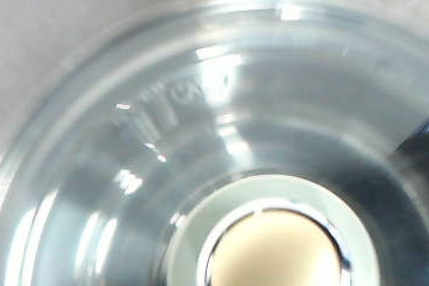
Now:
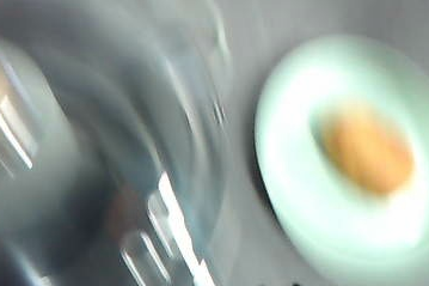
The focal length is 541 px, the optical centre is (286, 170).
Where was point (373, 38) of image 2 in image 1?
out of view
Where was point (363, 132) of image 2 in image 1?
out of view
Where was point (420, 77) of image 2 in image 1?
out of view
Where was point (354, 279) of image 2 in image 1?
out of view
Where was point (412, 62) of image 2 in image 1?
out of view
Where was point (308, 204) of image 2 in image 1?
out of view
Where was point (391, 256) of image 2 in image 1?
out of view
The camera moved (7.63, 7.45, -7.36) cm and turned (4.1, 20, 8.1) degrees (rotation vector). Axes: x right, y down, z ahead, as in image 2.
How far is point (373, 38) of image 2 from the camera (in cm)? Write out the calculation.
Match in image 1: out of view, so can't triangulate
Depth by eye ≈ 55.4 cm
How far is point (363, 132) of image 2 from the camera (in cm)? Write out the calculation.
Match in image 1: out of view, so can't triangulate
Depth by eye ≈ 46.4 cm
